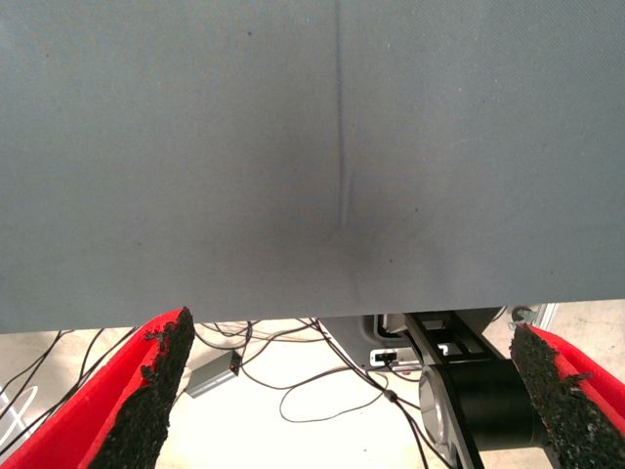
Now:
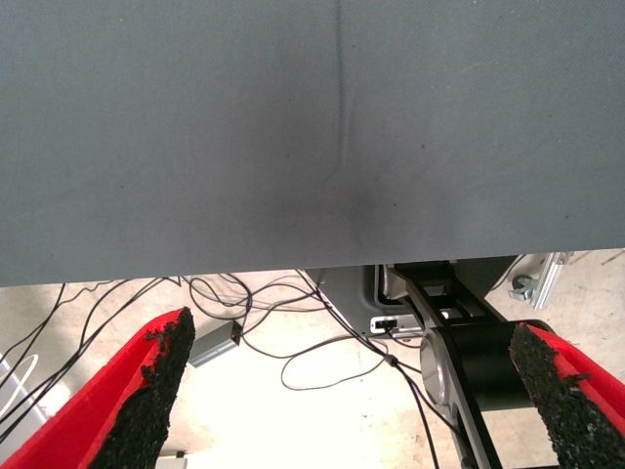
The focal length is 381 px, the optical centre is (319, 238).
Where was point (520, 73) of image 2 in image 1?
[503, 148]
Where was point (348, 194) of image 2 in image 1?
[347, 252]
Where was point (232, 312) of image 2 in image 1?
[232, 342]
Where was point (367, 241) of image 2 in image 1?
[365, 294]
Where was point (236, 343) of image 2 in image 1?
[235, 373]
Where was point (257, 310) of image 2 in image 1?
[257, 340]
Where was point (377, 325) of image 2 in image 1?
[377, 358]
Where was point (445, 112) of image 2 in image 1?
[436, 181]
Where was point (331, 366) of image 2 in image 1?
[330, 398]
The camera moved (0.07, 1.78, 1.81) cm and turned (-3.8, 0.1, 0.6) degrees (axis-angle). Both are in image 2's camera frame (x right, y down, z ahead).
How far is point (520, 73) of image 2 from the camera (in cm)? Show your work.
Match in image 1: (503, 148)
Lens distortion: small
Corrected for the turn = (503, 148) rotated by (3.8, -0.1, -0.6) degrees = (504, 119)
Parallax in y = 119 − 73 = 46 px
Pixels from centre = 119 − 238 = -119 px
Depth = (focal length × move down − pixels from centre × move ahead) / parallax = (381 × 1.78 − (-119) × 1.81) / 46 = (678.18 − (-215.39)) / 46 = 893.57 / 46 = 19.4 cm
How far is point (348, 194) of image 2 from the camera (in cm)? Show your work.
Match in image 1: (347, 252)
Lens distortion: small
Corrected for the turn = (347, 252) rotated by (3.8, -0.1, -0.6) degrees = (346, 226)
Parallax in y = 226 − 194 = 32 px
Pixels from centre = 226 − 238 = -12 px
Depth = (focal length × move down − pixels from centre × move ahead) / parallax = (381 × 1.78 − (-12) × 1.81) / 32 = (678.18 − (-21.72)) / 32 = 699.9 / 32 = 21.9 cm
